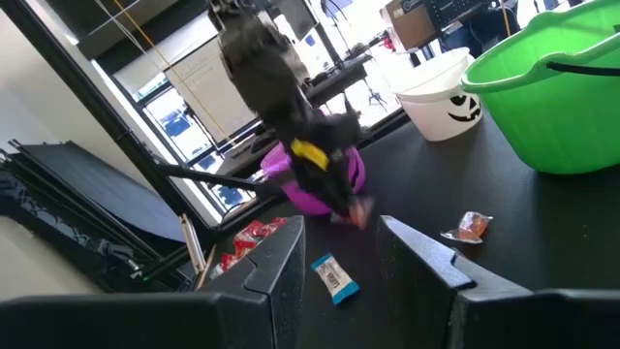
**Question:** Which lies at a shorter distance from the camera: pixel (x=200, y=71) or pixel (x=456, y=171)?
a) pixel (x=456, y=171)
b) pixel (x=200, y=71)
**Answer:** a) pixel (x=456, y=171)

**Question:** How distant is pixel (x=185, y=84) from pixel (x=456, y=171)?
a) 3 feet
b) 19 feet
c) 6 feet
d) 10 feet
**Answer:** d) 10 feet

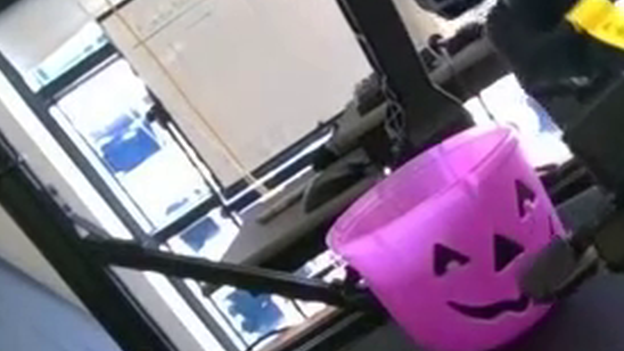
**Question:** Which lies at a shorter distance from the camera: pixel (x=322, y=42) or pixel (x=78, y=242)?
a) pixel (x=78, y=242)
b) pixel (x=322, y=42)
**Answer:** a) pixel (x=78, y=242)

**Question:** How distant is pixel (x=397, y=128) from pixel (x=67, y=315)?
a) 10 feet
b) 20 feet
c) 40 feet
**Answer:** a) 10 feet

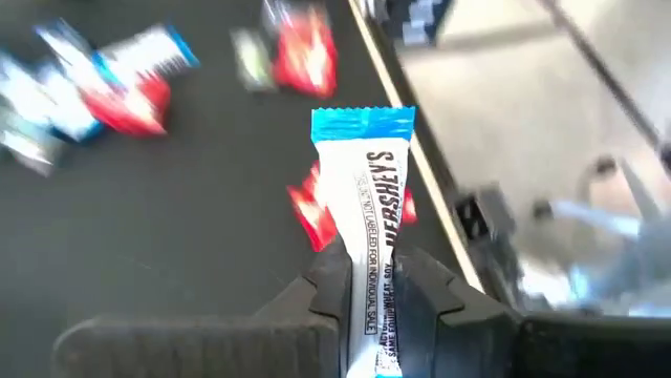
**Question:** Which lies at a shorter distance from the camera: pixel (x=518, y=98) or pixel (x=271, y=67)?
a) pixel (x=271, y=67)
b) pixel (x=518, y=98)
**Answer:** a) pixel (x=271, y=67)

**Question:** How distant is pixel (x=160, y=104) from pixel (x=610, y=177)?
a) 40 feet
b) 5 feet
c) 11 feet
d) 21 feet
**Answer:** b) 5 feet

